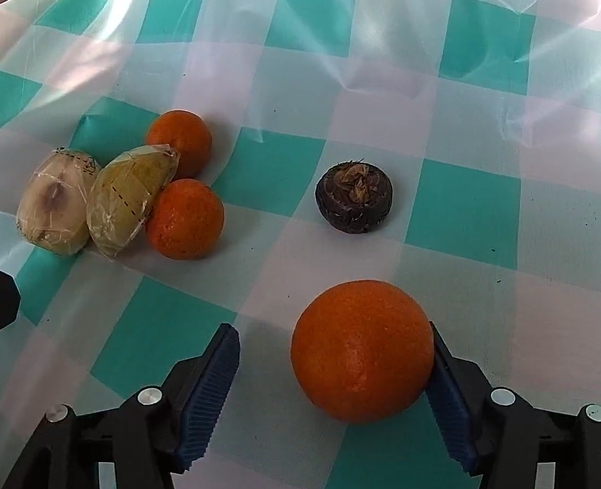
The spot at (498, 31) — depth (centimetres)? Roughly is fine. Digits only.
14
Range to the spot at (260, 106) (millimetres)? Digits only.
199
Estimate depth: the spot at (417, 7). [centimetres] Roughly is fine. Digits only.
15
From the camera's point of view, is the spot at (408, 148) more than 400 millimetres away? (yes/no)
No.
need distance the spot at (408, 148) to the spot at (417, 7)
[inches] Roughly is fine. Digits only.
3
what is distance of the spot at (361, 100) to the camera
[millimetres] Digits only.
186
